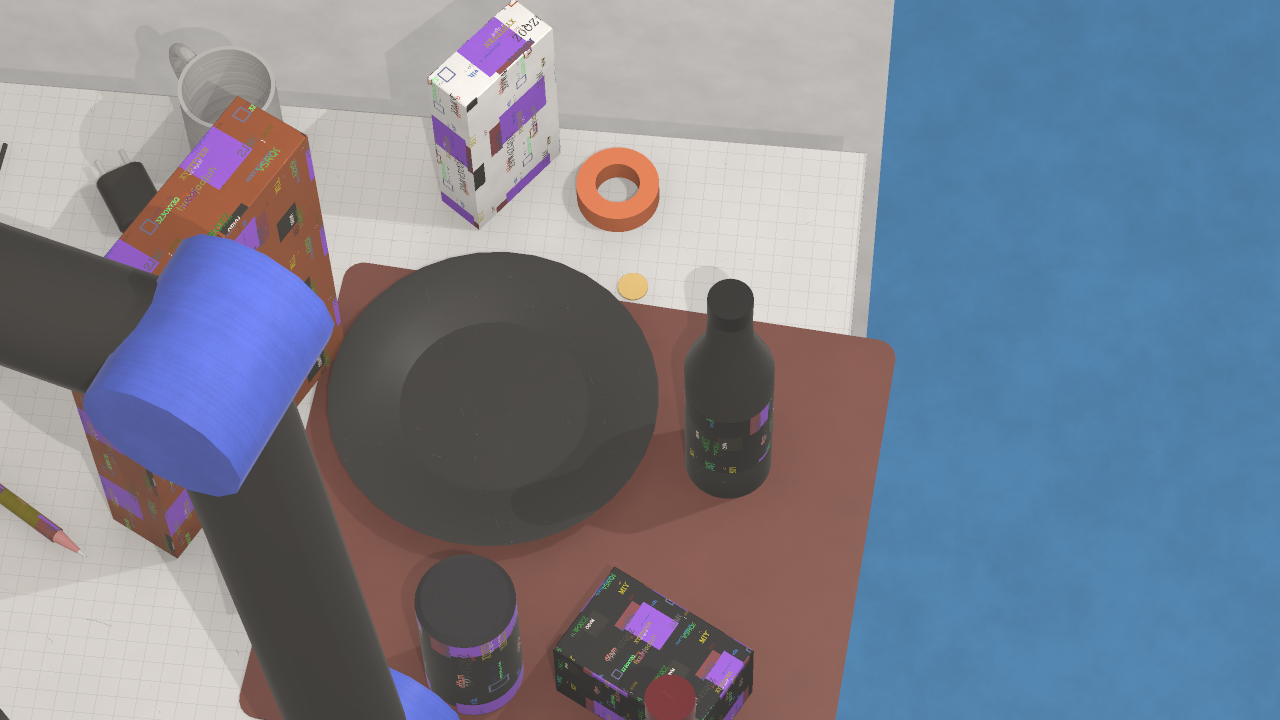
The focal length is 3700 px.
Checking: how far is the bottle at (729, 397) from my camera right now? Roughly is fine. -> approx. 8 ft
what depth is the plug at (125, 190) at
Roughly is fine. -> approx. 9 ft
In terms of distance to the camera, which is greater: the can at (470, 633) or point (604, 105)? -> point (604, 105)
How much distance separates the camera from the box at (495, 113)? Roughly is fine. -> approx. 8 ft
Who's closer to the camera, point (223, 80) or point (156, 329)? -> point (156, 329)
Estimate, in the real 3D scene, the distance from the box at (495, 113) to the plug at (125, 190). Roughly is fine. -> approx. 1 ft
